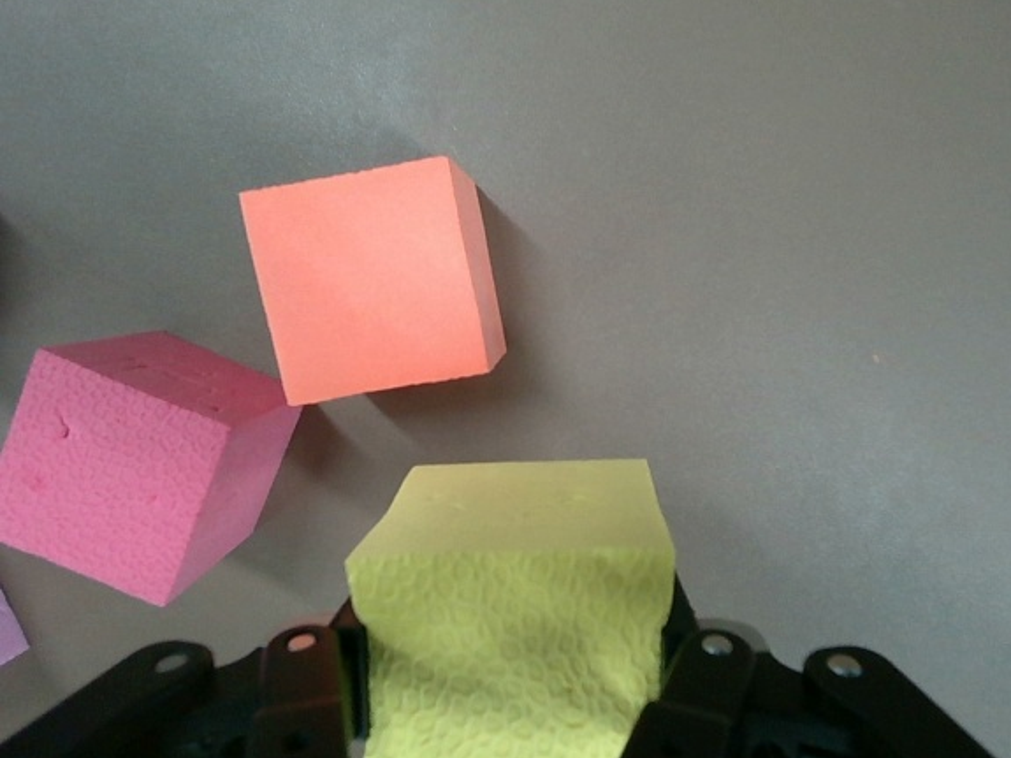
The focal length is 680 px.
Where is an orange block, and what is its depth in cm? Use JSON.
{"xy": [373, 269], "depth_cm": 19.1}
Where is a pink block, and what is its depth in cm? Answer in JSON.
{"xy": [146, 445], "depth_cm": 19.6}
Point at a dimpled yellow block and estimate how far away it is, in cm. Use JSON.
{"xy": [510, 586], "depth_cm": 12.1}
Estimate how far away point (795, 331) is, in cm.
25.2
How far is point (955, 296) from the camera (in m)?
0.250
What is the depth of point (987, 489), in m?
0.257
